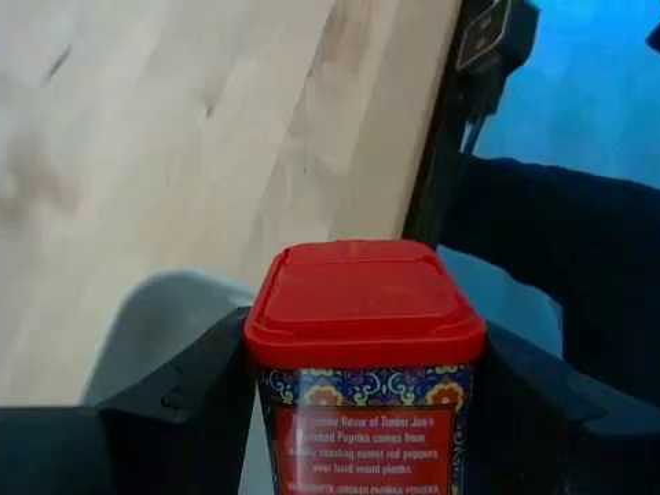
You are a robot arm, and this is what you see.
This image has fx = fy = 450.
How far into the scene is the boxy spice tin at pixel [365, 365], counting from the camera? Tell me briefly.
Roughly 78 millimetres.
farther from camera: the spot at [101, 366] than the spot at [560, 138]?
Nope
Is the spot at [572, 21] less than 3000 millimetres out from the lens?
Yep
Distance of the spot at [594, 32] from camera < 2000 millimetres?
Yep
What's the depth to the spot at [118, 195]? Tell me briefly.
245 millimetres.
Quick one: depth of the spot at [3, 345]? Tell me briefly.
Somewhere near 214 millimetres.
